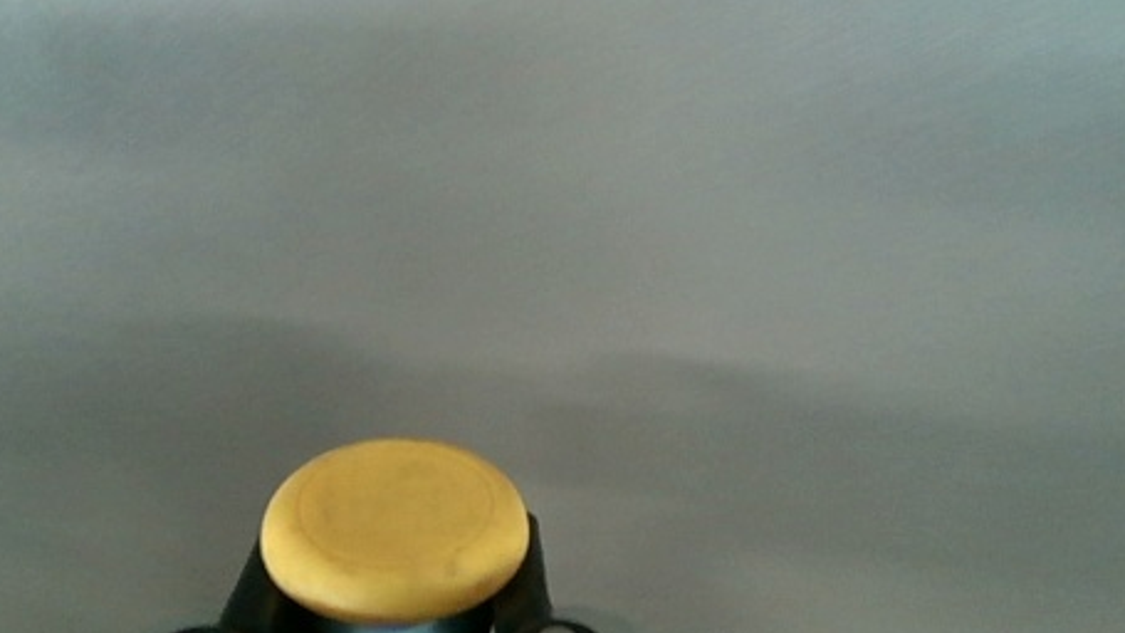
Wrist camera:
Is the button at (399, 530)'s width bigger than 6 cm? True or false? false
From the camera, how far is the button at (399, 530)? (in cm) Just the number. 13.2
